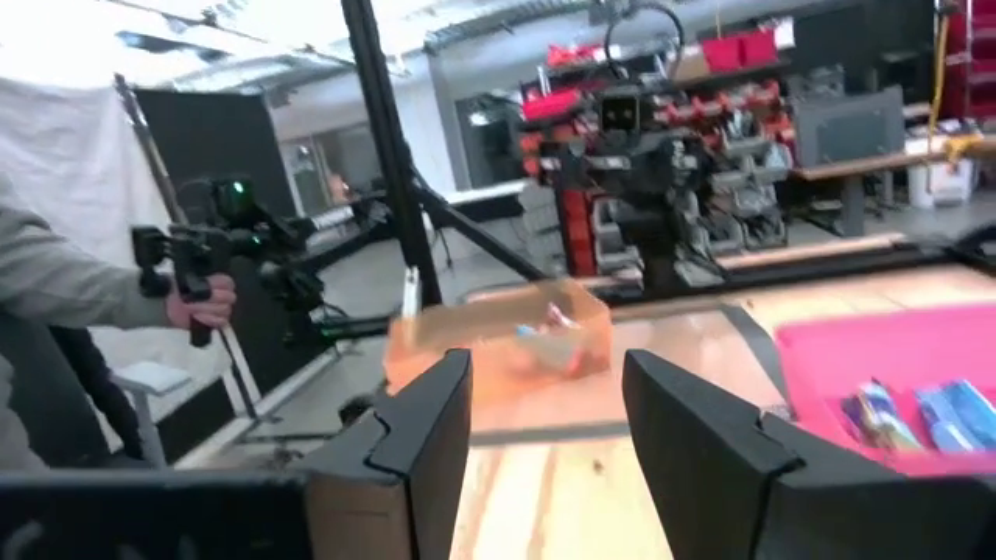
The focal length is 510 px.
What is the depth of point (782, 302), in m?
0.64
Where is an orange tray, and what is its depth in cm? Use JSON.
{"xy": [475, 325], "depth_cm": 65.2}
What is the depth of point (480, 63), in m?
4.75
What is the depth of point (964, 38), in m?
3.52
